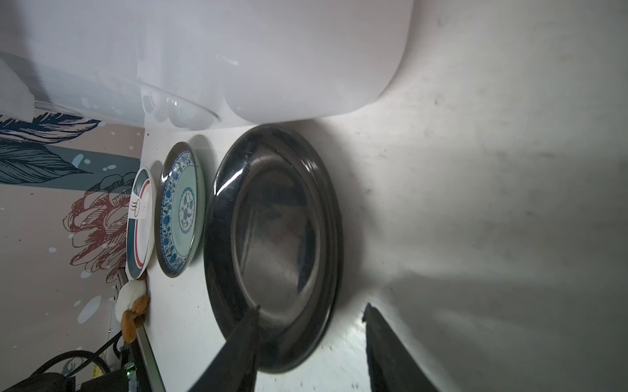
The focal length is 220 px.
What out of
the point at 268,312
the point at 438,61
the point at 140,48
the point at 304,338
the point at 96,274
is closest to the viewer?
the point at 140,48

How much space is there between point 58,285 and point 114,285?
0.099 metres

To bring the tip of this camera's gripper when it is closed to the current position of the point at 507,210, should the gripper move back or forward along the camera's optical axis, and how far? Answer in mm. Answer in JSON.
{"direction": "back", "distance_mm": 17}

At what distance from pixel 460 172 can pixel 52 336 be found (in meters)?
0.847

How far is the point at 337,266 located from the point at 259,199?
7.8cm

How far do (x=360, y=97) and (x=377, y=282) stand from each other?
85 mm

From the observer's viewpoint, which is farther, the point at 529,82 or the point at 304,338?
the point at 304,338

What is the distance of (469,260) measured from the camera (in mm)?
84

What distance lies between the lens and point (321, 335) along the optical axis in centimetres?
10.9

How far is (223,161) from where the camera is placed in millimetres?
182

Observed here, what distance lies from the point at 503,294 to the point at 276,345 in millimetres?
112

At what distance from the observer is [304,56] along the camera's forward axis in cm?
7.4

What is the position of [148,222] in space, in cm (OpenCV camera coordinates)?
(-30.7, 5.3, 41.0)

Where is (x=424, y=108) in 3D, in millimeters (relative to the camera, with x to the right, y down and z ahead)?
(49, -34, 96)

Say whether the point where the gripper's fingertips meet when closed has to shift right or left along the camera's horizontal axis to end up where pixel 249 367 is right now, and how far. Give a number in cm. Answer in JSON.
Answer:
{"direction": "left", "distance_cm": 2.1}

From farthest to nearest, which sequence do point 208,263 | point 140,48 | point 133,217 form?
point 133,217 > point 208,263 > point 140,48

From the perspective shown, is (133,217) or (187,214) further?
(133,217)

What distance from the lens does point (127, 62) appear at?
73 mm

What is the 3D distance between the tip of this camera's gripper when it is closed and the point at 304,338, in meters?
0.030

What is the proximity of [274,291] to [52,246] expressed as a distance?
2.116 ft

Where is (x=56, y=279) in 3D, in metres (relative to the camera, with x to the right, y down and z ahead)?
(-0.579, 0.183, 0.496)

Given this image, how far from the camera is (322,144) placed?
0.136m

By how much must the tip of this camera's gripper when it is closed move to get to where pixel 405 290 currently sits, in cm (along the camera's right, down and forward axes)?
(4.2, -0.9, 0.5)

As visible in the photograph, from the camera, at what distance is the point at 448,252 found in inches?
3.50

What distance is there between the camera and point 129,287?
1.187ft

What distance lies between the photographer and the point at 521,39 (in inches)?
3.02
